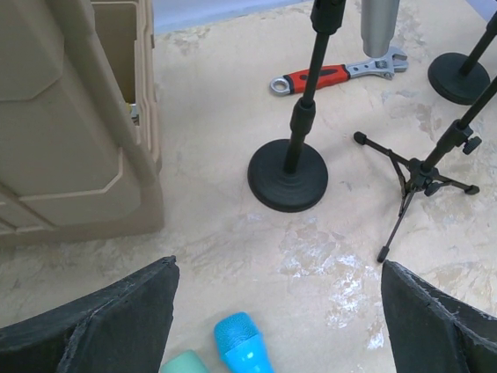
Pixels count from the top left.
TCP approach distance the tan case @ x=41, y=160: 5 cm
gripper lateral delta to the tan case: left 11 cm
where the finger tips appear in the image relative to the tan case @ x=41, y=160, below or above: below
